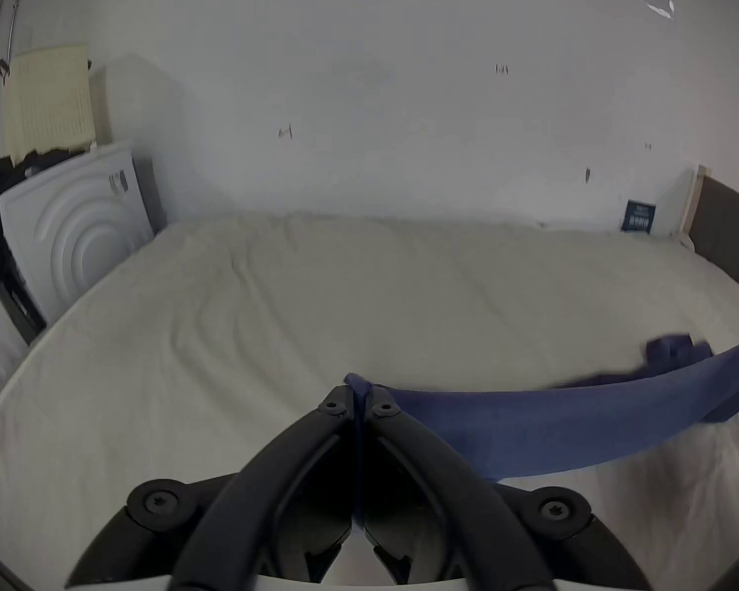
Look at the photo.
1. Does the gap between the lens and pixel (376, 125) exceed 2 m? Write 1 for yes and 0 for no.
0
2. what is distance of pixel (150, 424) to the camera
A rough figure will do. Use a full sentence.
The depth of pixel (150, 424) is 0.26 m.
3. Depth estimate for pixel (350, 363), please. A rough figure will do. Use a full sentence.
Pixel (350, 363) sits 0.36 m from the camera.
